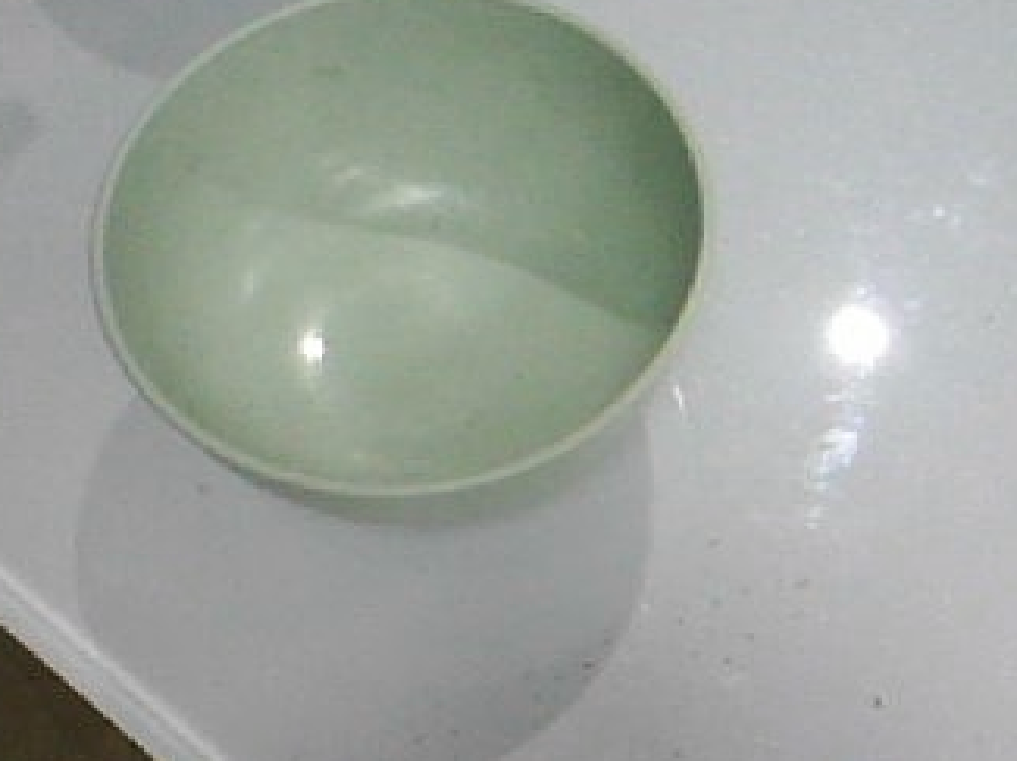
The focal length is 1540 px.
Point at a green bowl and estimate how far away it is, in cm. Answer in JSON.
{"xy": [398, 227], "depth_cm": 40.1}
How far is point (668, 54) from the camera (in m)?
0.431
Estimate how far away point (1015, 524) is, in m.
0.368
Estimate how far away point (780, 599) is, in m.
0.359
